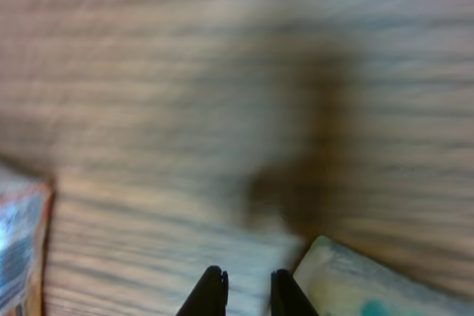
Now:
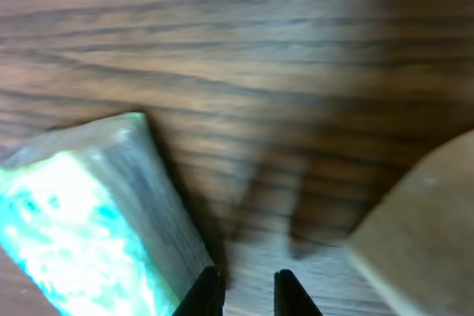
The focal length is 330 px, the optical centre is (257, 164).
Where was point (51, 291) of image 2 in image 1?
out of view
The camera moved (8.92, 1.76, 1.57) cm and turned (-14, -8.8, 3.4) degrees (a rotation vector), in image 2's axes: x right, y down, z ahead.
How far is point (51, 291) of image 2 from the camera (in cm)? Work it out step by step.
In image 1: out of view, so can't triangulate
Estimated depth ≈ 9.9 cm
